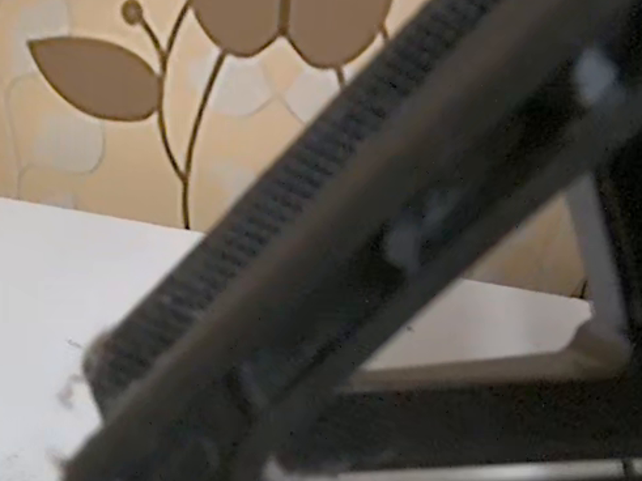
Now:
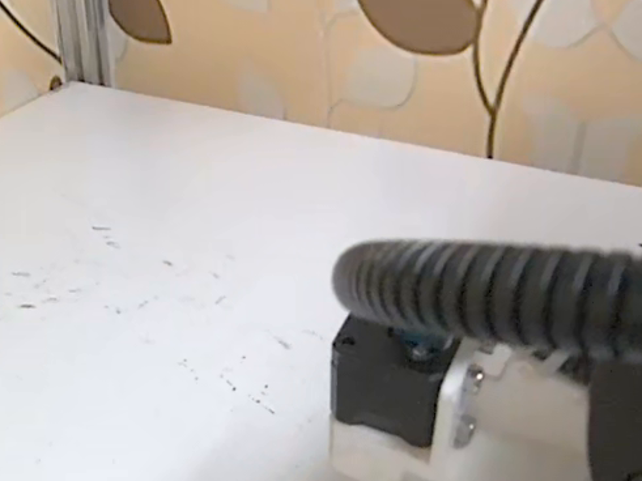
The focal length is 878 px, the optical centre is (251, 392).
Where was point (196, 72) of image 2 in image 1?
out of view
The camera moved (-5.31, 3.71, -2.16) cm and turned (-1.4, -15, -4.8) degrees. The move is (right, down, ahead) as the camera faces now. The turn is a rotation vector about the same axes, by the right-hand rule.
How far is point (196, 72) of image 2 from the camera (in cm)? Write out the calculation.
Match in image 1: out of view, so can't triangulate
Depth by eye ≈ 82.1 cm
